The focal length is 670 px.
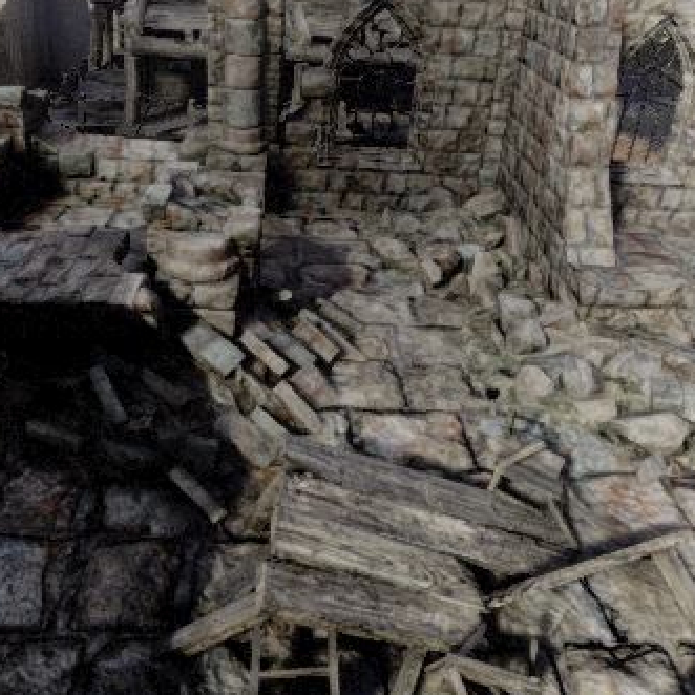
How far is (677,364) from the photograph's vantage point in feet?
27.7

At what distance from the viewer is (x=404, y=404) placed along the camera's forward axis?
328 inches

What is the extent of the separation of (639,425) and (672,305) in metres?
2.27

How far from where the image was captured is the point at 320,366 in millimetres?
8650

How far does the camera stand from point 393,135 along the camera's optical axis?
1840 cm

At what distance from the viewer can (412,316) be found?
10069mm

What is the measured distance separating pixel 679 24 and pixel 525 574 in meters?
10.7

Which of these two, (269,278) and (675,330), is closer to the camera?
(675,330)

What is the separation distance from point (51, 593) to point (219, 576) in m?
1.35

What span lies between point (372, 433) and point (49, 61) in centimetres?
3345

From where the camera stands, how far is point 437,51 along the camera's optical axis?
38.5ft

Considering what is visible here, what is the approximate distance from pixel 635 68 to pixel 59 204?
23616 millimetres

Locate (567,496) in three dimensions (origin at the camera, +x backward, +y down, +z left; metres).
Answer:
(-7.35, 1.44, -2.24)

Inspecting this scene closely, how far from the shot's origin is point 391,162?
12.9 meters

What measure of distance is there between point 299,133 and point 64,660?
9490 mm

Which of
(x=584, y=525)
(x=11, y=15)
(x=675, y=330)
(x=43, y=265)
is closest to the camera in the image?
(x=584, y=525)

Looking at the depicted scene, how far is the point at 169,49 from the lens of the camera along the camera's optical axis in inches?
651

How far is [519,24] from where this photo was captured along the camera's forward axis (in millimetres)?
11325

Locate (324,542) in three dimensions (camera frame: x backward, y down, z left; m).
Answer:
(-5.48, 1.42, 0.19)

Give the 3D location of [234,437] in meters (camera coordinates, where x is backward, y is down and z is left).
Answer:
(-7.25, 0.87, 1.19)

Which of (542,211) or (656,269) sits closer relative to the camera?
(656,269)

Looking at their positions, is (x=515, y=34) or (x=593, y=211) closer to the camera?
(x=593, y=211)

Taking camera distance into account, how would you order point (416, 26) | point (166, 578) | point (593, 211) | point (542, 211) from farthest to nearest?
point (416, 26) → point (542, 211) → point (593, 211) → point (166, 578)
